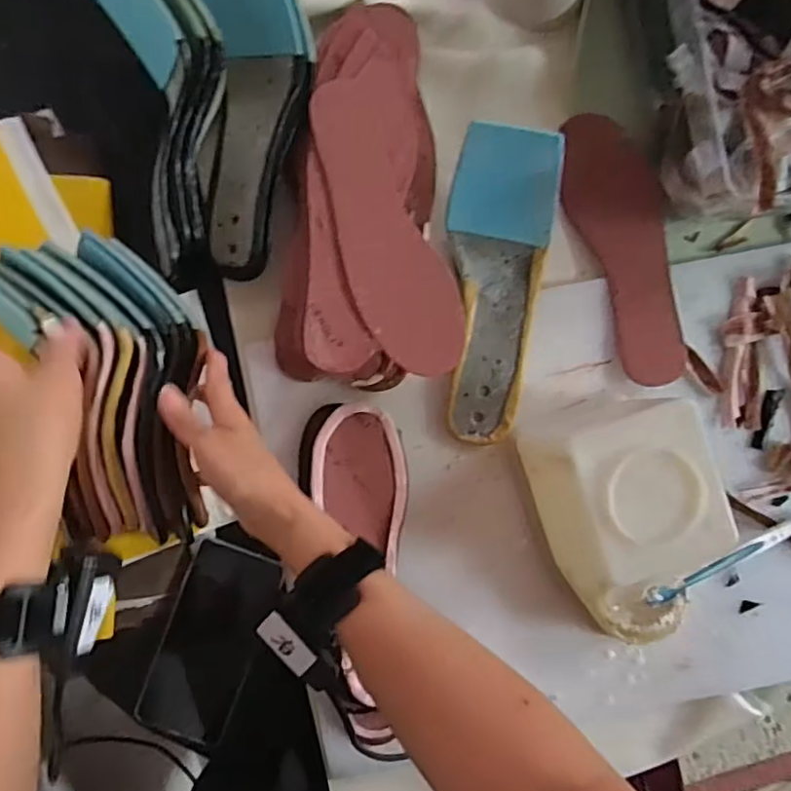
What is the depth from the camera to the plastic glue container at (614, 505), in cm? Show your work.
Opposite edges: (589, 398), (666, 636)
Actual size parallel to the image plane ≈ 19.2 cm
Size in the image = √((666 - 589)² + (636 - 398)²) = 250 px
Focal length ≈ 620 px
Distance = focal length × actual size / size in the image = 620 × 19.2 / 250 = 47.6 cm
